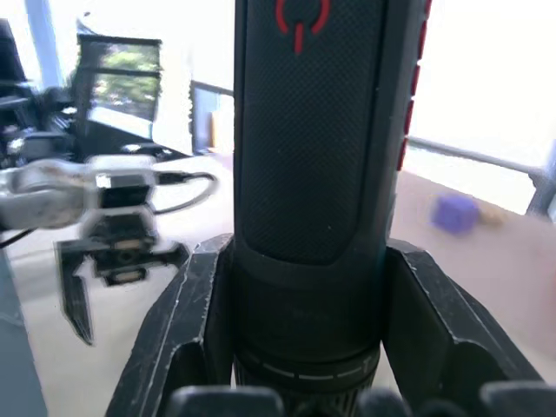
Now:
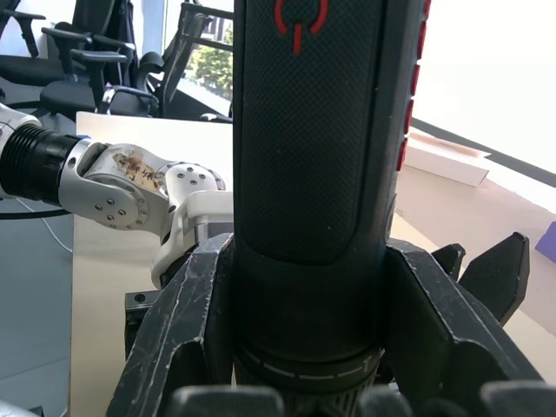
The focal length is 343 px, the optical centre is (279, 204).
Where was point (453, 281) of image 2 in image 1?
on the gripper
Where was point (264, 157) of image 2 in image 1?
on the gripper
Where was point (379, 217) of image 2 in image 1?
on the gripper
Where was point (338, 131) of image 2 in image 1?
on the gripper
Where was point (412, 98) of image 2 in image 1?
on the gripper
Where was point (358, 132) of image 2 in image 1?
on the gripper
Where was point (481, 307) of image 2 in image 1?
on the gripper
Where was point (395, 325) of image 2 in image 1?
on the gripper
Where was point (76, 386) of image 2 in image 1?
out of view
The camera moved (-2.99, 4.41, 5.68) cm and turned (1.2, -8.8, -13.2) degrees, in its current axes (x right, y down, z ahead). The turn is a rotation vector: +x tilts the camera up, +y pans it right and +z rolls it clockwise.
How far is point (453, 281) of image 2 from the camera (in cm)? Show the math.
Same point in image 1: it moves with the camera, so can't triangulate
Depth ≈ 6.7 cm
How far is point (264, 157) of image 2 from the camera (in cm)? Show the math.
Same point in image 1: it moves with the camera, so can't triangulate
Depth ≈ 6.3 cm
